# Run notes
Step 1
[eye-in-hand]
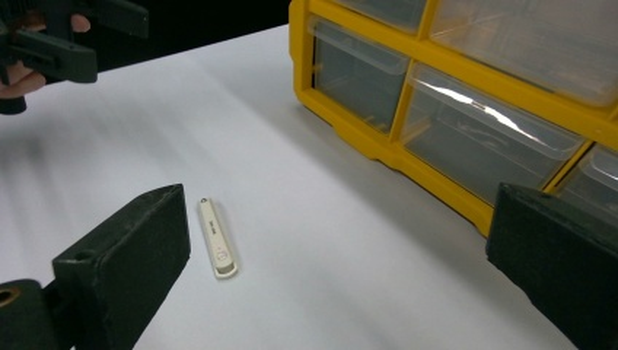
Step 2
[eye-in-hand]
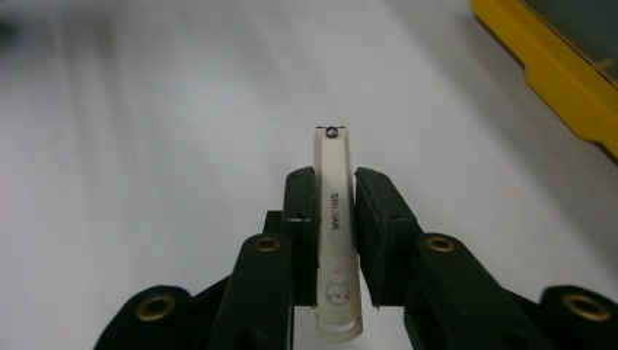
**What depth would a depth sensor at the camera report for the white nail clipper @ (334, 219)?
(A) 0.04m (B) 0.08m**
B

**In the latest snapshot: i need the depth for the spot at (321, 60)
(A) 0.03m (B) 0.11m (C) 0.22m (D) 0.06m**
C

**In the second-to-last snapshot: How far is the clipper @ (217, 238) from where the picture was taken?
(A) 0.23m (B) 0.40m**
A

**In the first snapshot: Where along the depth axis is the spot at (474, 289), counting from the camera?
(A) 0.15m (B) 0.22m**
B

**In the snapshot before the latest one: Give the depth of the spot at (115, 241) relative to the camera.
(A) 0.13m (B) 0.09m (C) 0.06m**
C

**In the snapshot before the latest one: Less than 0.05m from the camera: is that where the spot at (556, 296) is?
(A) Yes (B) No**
B

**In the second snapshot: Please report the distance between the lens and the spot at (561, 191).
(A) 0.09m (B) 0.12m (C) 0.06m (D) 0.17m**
D

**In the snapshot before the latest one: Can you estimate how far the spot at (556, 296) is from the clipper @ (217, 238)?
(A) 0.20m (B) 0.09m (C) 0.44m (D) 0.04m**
A

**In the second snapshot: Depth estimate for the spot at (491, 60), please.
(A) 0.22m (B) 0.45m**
A

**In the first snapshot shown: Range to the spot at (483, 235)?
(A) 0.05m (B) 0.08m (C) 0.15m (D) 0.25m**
D

